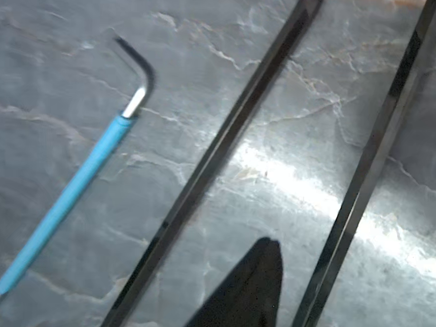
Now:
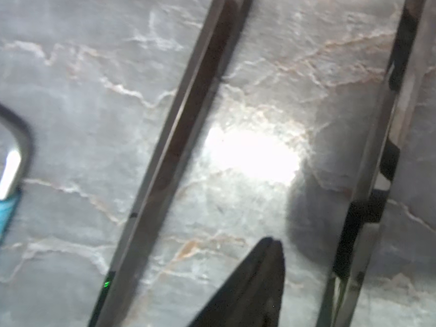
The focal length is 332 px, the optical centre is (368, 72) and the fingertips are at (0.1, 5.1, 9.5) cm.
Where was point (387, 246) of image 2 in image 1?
[384, 191]
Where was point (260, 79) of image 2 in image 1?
[315, 60]
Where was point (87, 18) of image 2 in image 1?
[209, 5]
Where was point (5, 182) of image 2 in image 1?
[130, 107]
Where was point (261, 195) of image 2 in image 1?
[302, 141]
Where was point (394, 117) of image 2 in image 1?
[399, 100]
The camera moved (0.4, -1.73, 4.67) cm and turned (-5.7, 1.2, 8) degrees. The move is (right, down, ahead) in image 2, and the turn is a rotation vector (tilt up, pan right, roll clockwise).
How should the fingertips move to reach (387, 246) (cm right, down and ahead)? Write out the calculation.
In image 1: (384, 191)
Lens distortion: small
With the camera's turn undone = (384, 191) rotated by (5.7, -1.2, -8) degrees = (390, 152)
Disparity in y = 152 - 246 = -94 px
Pixels from centre = 152 - 72 = 80 px
Depth = (focal length × move down - pixels from centre × move ahead) / disparity = (332 × (-1.73) - 80 × 4.67) / (-94) = (-574.36 - 373.6) / (-94) = -947.96 / (-94) = 10.1 cm
Right of the camera ≈ 0.6 cm
Down from the camera ≈ 4.9 cm
Offset = (right, down, depth) - fingertips = (0.6, 4.9, 10.1) - (0.1, 5.1, 9.5) = (0.5, -0.2, 0.6) cm
Between the fingers? maybe
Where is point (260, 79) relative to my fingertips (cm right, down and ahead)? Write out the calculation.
In image 1: (315, 60)
Lens distortion: small
With the camera's turn undone = (315, 60) rotated by (5.7, -1.2, -8) degrees = (304, 35)
Disparity in x = 304 - 260 = 44 px
Pixels from centre = 304 - 368 = -64 px
Depth = (focal length × move right - pixels from centre × move ahead) / disparity = (332 × 0.4 - (-64) × 4.67) / 44 = (132.8 - (-298.88)) / 44 = 431.68 / 44 = 9.8 cm
Right of the camera = (x - centre x) × depth / focal length = (260 - 368) × 9.8 / 332 = -3.2 cm
Down from the camera = (y - centre y) × depth / focal length = (79 - 72) × 9.8 / 332 = 0.2 cm
Offset = (right, down, depth) - fingertips = (-3.2, 0.2, 9.8) - (0.1, 5.1, 9.5) = (-3.3, -4.9, 0.3) cm
Between the fingers? no
